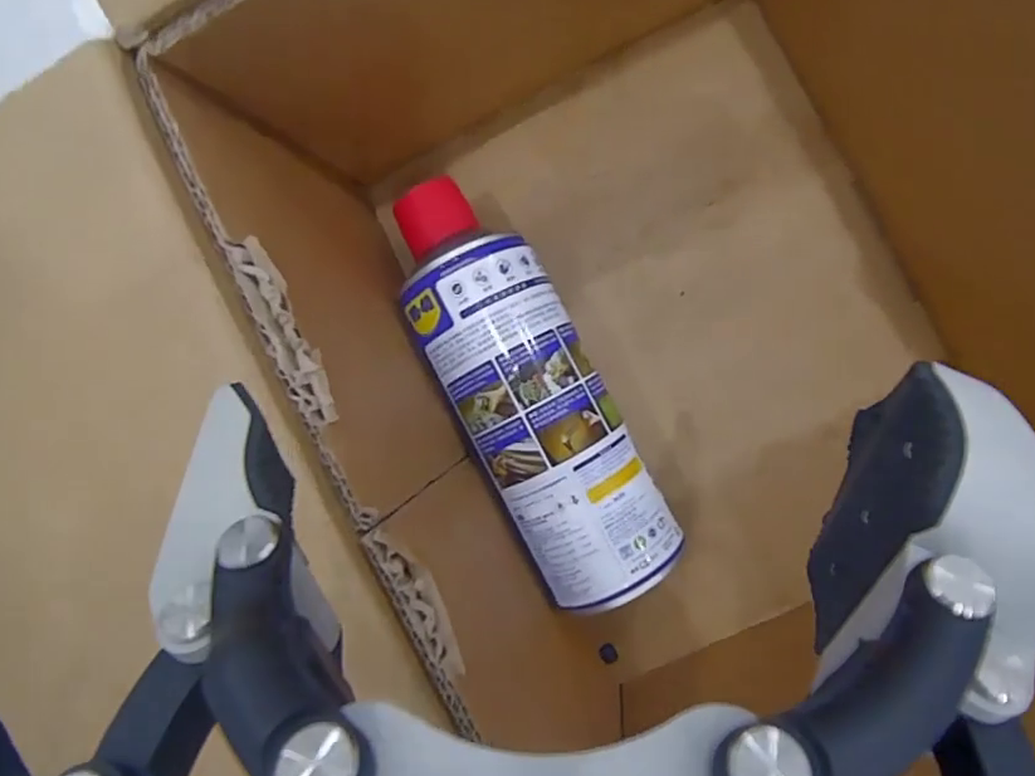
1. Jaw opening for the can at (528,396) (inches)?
Just about 2.3 inches.
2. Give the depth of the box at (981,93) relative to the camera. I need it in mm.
Its depth is about 183 millimetres.
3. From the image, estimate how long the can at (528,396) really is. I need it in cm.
19.3 centimetres.
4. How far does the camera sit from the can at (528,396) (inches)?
I'd estimate 9.3 inches.
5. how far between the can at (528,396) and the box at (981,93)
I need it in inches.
Best guess: 7.4 inches.
